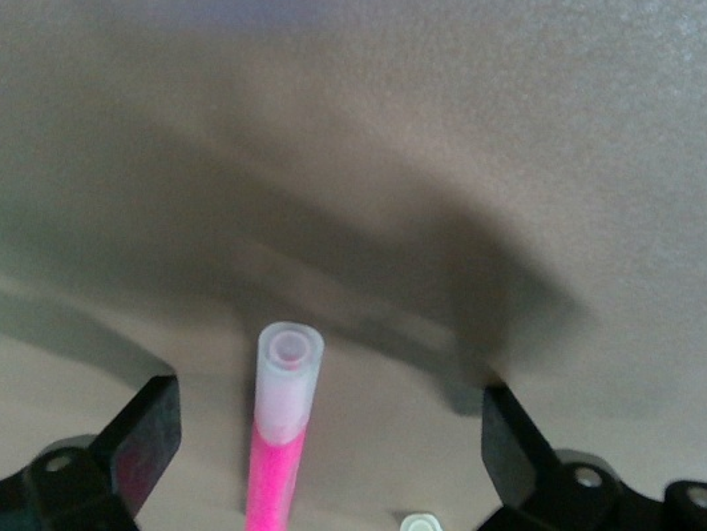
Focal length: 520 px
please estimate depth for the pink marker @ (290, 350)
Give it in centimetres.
Maybe 12.4 cm.

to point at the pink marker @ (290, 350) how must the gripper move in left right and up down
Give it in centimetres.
Slide 0.7 cm left and 3.4 cm up.

